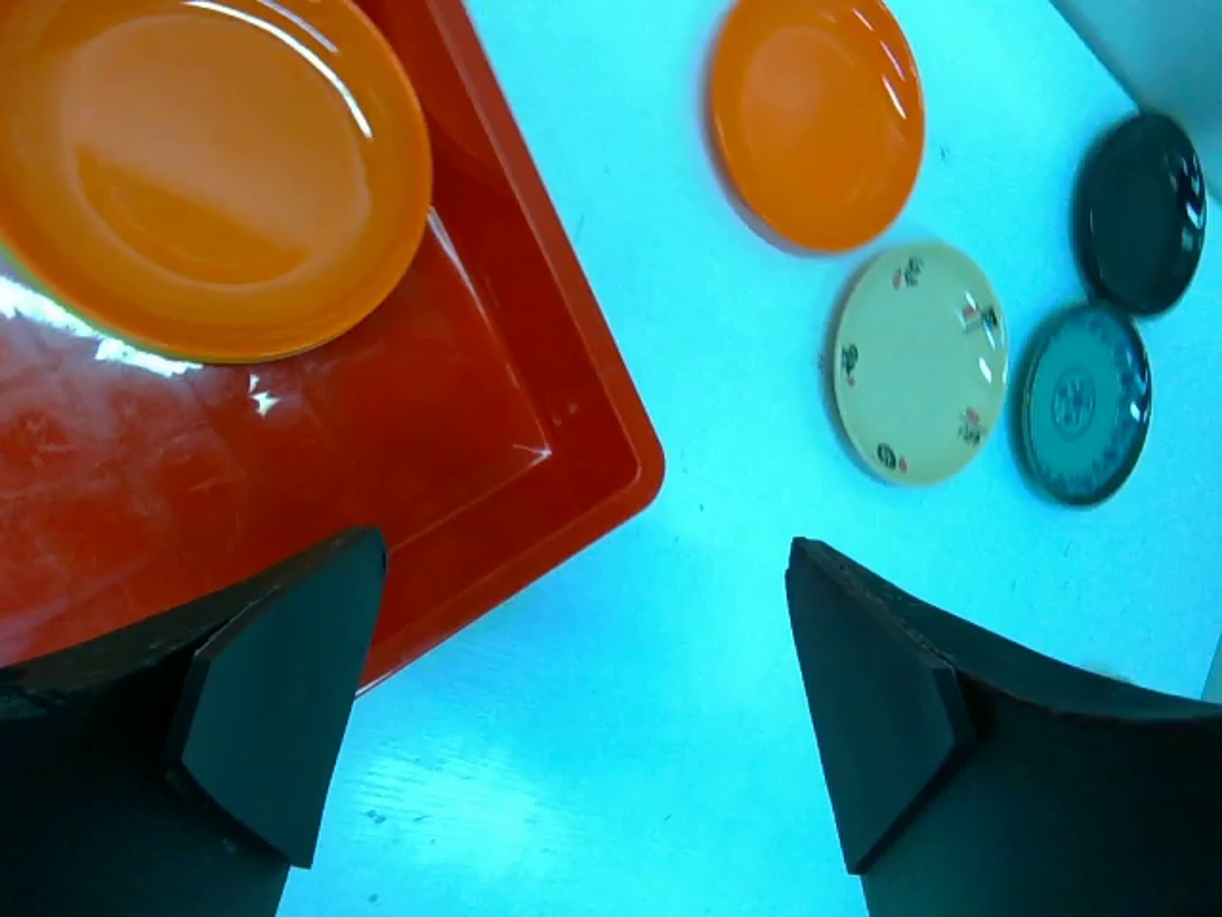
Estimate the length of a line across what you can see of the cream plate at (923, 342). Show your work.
Real size ≈ 14.9 cm
Edges: (921, 245), (921, 484)
Apparent size = 484 - 245 = 239 px
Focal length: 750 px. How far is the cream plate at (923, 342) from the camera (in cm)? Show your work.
Depth = focal length · real size / apparent size = 750 · 14.9 / 239 = 46.8 cm
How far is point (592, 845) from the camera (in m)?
0.402
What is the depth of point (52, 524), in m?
0.275
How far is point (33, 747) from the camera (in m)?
0.061
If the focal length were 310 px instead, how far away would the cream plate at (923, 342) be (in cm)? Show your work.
Depth = focal length · real size / apparent size = 310 · 14.9 / 239 = 19.3 cm
